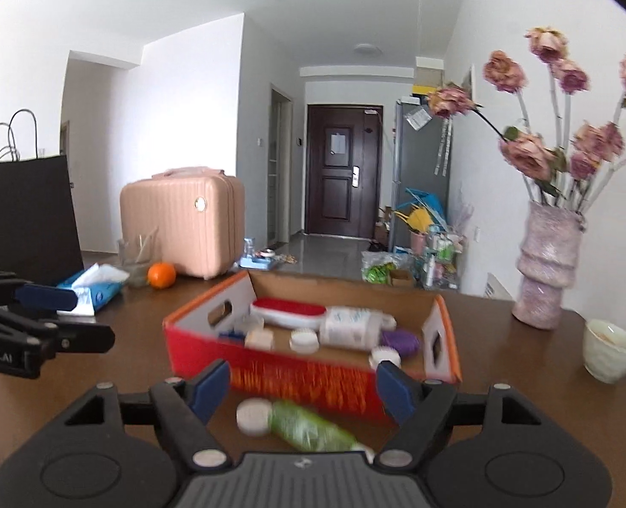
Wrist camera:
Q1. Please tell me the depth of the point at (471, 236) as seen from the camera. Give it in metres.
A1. around 1.869m

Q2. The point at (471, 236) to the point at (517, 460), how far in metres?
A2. around 2.078m

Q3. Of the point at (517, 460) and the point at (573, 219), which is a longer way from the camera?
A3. the point at (573, 219)

